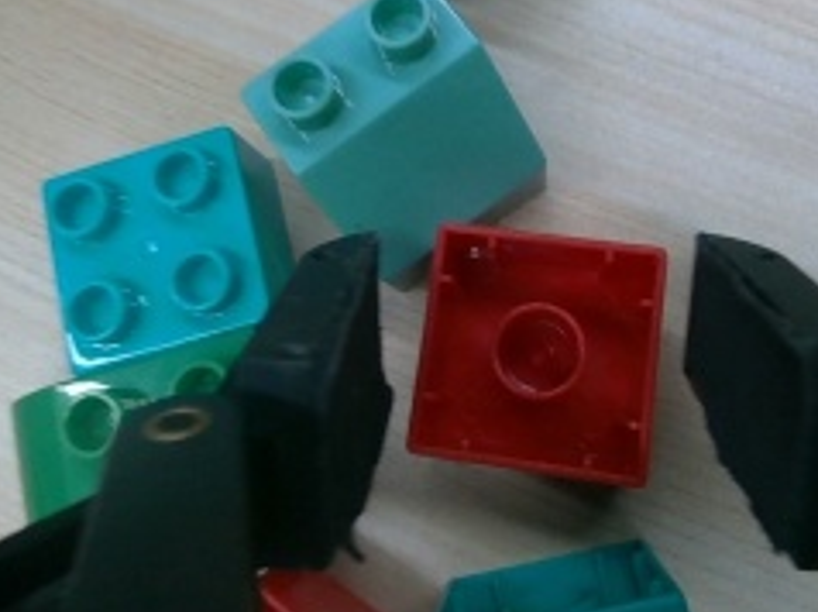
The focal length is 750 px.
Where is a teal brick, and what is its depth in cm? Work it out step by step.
Pixel: (386, 111)
Edges: (309, 195), (494, 63)
Apparent size = √((494 - 309)² + (195 - 63)²) = 227 px
Actual size ≈ 3.2 cm
Distance = focal length · actual size / apparent size = 750 · 3.2 / 227 = 10.6 cm
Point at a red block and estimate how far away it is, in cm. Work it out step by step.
Pixel: (541, 324)
Edges: (526, 468), (552, 239)
Apparent size = √((552 - 526)² + (468 - 239)²) = 230 px
Actual size ≈ 3.2 cm
Distance = focal length · actual size / apparent size = 750 · 3.2 / 230 = 10.4 cm
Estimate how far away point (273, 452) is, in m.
0.069
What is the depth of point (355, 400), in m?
0.079
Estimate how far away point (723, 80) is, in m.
0.129
